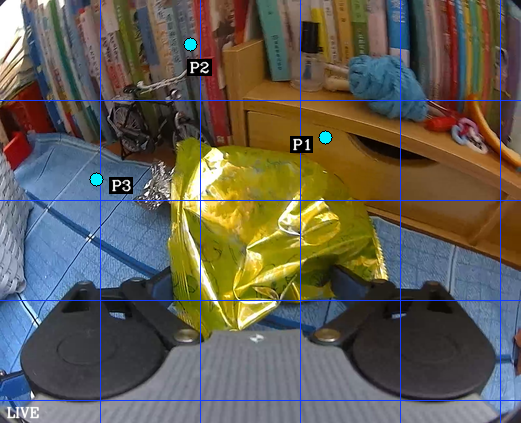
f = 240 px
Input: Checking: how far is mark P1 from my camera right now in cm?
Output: 17.4 cm.
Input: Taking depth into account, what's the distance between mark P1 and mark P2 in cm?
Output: 14.7 cm.
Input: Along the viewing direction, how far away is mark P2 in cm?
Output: 18.0 cm.
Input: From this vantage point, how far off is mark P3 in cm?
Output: 25.2 cm.
